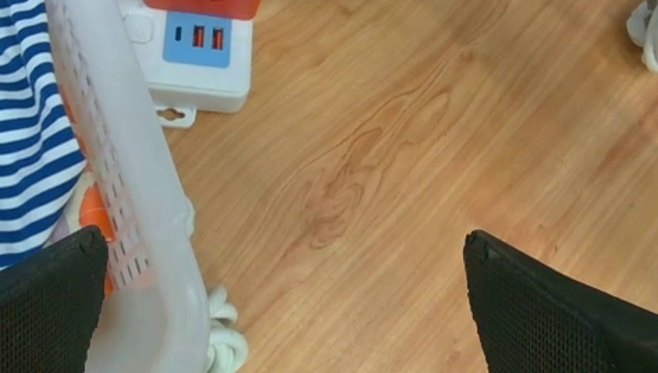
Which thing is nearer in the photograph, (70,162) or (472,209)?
(70,162)

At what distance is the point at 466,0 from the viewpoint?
397mm

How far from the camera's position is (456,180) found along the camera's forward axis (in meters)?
0.364

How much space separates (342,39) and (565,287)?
28.0 centimetres

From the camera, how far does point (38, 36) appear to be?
23.2 cm

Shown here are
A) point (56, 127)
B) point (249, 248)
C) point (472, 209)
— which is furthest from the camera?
point (472, 209)

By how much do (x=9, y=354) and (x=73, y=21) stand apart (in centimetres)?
15.8

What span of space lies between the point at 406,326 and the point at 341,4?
7.65 inches

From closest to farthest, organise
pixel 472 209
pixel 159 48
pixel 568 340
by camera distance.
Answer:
pixel 568 340
pixel 159 48
pixel 472 209

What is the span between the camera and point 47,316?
0.111m

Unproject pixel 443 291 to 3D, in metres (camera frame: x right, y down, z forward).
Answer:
(0.063, 0.059, 0.345)

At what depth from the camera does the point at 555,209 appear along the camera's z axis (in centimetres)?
37.8

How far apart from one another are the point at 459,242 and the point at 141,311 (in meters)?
0.197

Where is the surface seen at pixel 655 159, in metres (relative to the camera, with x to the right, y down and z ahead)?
(0.214, -0.018, 0.409)

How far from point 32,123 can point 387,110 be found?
19.9 cm

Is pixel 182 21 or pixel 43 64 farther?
pixel 182 21

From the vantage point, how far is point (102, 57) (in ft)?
0.704

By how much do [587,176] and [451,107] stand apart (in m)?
0.099

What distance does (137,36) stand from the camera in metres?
0.295

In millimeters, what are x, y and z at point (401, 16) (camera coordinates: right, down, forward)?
(45, -108, 379)

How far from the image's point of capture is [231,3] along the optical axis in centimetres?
29.7

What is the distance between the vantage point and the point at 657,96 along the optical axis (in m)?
0.422
